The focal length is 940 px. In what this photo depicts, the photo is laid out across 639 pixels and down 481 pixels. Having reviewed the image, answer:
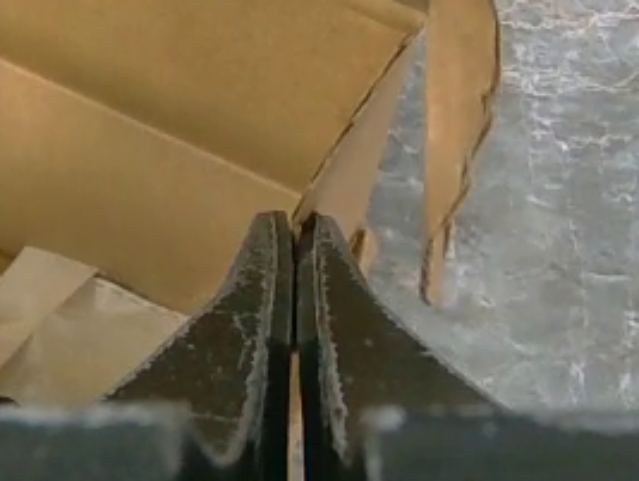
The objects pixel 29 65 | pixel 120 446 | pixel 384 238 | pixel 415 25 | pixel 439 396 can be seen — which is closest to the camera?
pixel 120 446

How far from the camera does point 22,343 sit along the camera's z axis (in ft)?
0.73

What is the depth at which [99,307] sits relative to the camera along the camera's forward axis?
231mm

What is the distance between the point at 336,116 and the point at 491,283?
8.2cm

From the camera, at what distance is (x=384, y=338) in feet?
0.32

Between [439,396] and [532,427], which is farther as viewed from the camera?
[439,396]

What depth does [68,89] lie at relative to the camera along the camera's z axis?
8.26 inches

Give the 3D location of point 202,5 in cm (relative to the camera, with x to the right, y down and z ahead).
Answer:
(-2.1, -4.2, 16.5)

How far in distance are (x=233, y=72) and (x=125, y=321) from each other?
0.08m

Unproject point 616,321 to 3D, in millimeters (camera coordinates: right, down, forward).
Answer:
(76, 20, 243)

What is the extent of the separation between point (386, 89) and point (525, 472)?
0.13m

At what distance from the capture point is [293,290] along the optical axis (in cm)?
11.6

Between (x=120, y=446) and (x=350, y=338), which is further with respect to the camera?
(x=350, y=338)

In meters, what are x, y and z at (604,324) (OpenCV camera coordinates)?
(0.073, 0.021, 0.243)

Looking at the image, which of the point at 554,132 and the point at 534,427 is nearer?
the point at 534,427

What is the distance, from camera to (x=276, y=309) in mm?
107

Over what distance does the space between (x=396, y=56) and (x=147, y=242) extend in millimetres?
94

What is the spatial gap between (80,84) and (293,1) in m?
0.07

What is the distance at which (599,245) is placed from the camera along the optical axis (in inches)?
9.64

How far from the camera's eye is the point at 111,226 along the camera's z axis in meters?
0.23

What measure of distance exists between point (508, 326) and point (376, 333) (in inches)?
5.87

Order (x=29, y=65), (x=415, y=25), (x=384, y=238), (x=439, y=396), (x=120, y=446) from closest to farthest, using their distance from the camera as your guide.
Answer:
1. (x=120, y=446)
2. (x=439, y=396)
3. (x=415, y=25)
4. (x=29, y=65)
5. (x=384, y=238)

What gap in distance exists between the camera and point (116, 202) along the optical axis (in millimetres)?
223
